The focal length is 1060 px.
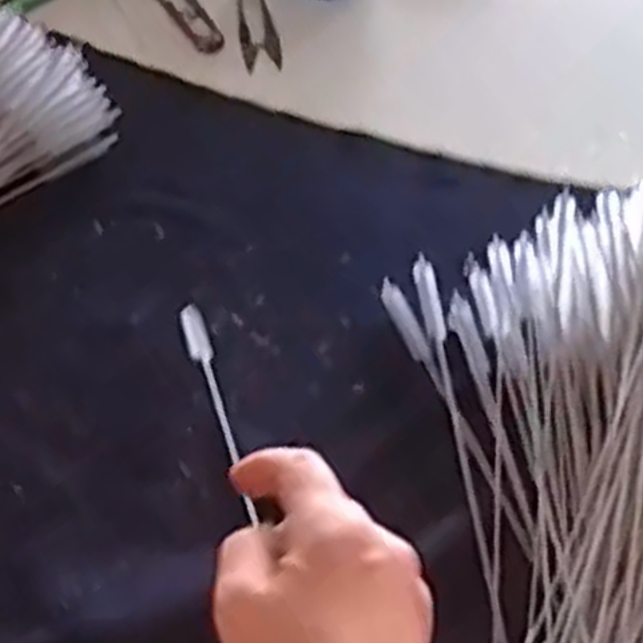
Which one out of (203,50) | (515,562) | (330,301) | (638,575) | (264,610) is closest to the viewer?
(264,610)

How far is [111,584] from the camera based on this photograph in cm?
47.8

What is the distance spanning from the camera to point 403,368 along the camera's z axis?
1.831 feet

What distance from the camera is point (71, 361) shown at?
56.5 cm

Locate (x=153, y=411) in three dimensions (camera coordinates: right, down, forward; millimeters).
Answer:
(-85, 45, 535)

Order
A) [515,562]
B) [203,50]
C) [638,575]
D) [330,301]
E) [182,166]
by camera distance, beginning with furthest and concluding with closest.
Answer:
[203,50]
[182,166]
[330,301]
[515,562]
[638,575]

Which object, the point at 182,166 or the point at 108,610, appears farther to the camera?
the point at 182,166

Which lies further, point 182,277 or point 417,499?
point 182,277

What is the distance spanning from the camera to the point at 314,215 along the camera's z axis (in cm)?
63.5

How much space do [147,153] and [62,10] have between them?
163mm

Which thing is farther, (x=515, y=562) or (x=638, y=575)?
(x=515, y=562)

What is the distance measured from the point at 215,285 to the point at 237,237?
3.8 cm

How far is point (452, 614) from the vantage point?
0.489 metres

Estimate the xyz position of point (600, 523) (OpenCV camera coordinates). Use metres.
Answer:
(0.119, 0.086, 0.465)

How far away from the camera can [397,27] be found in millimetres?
778

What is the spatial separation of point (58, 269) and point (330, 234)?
16.0 cm

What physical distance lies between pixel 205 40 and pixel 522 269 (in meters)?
0.305

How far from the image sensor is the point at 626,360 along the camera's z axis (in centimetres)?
50.0

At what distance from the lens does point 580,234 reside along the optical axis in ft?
1.781

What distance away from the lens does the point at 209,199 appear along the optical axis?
2.137ft

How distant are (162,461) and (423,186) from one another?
0.237 metres

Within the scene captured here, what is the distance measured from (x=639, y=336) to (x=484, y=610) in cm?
14.4

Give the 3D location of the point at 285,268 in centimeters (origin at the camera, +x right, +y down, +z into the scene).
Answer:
(-2.1, -3.1, 61.3)
